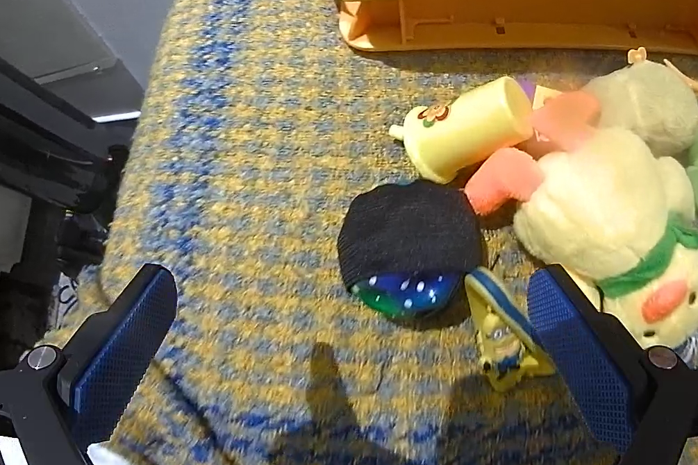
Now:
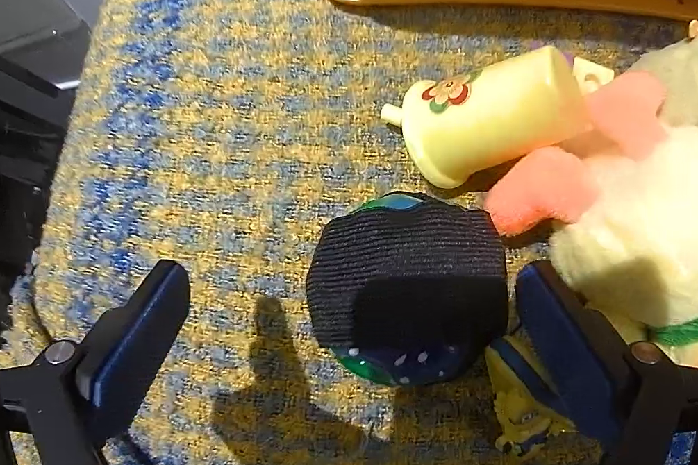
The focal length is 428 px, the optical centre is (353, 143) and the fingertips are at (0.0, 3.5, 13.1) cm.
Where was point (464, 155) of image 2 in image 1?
[449, 158]
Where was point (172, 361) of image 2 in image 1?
[224, 322]
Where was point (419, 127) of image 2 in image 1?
[415, 139]
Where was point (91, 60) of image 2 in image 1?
[153, 91]
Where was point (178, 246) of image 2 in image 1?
[233, 232]
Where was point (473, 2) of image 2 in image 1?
[460, 47]
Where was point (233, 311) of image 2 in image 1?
[276, 279]
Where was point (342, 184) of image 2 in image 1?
[360, 184]
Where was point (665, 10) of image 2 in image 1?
[619, 43]
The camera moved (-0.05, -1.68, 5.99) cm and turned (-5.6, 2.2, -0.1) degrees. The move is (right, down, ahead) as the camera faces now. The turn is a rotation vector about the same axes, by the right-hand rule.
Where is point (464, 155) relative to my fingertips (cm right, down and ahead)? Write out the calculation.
In image 1: (449, 158)
Lens distortion: small
With the camera's turn undone = (449, 158) rotated by (5.6, -2.2, 0.1) degrees = (432, 116)
Disparity in y = 116 - 155 = -39 px
Pixels from centre = 116 - 143 = -27 px
Depth = (focal length * move down - pixels from centre * move ahead) / disparity = (428 * (-1.68) - (-27) * 5.99) / (-39) = (-719.04 - (-161.73)) / (-39) = -557.31 / (-39) = 14.3 cm
Right of the camera = (x - centre x) * depth / focal length = (464 - 353) * 14.3 / 428 = 3.7 cm
Down from the camera = (y - centre y) * depth / focal length = (155 - 143) * 14.3 / 428 = 0.4 cm
Offset = (right, down, depth) - fingertips = (3.7, 0.4, 14.3) - (0.0, 3.5, 13.1) = (3.7, -3.1, 1.2) cm
Between the fingers? no
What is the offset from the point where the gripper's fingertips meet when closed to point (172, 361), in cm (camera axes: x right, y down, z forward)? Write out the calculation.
In image 1: (224, 322)
Lens distortion: too large to triangulate
Estimated depth ≈ 15.1 cm
Right of the camera ≈ -7.6 cm
Down from the camera ≈ 9.2 cm
Offset = (right, down, depth) - fingertips = (-7.6, 9.2, 15.1) - (0.0, 3.5, 13.1) = (-7.6, 5.7, 2.0) cm
Between the fingers? no
